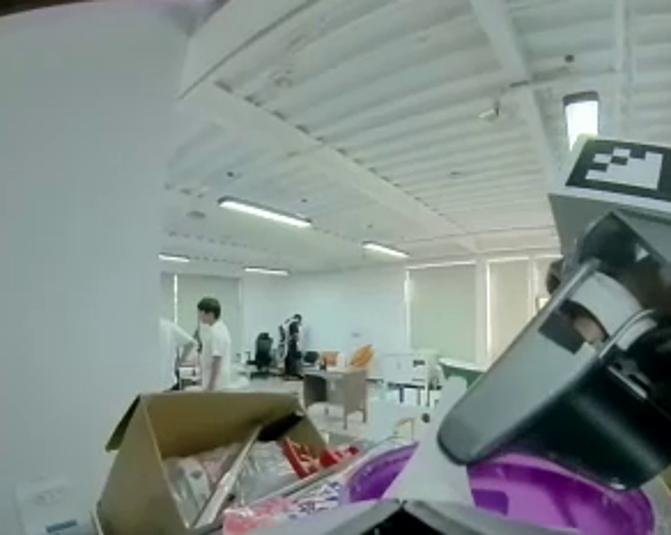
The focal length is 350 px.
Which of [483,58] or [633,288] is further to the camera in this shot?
[483,58]

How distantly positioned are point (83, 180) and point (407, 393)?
304.3cm

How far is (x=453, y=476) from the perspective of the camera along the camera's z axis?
0.125 metres

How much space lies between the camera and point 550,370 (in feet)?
0.371

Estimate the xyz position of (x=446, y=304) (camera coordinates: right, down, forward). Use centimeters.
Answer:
(153.8, 48.9, 462.7)

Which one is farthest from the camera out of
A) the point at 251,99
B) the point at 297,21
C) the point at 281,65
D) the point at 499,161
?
the point at 499,161

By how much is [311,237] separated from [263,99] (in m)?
2.522

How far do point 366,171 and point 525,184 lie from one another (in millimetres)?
1658

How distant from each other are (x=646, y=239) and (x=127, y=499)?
93.7cm

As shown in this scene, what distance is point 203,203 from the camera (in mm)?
4047

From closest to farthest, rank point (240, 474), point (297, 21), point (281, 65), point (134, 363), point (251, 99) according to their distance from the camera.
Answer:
point (240, 474)
point (134, 363)
point (297, 21)
point (281, 65)
point (251, 99)

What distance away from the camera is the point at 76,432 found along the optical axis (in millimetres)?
929

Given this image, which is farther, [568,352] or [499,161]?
[499,161]

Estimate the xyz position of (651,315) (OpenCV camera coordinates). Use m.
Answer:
(0.126, 0.015, 0.105)

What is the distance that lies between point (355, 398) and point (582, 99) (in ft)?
12.726

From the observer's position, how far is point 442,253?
4700 mm

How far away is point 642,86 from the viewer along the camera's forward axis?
159.6 cm

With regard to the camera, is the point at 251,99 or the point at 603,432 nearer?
the point at 603,432

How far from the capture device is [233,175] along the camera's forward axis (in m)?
3.590

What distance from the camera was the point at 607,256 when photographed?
0.120m

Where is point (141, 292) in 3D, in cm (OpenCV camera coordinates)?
(-70.8, 7.3, 122.0)

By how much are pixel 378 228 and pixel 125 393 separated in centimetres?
395.0

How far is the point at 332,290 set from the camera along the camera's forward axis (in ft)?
16.578
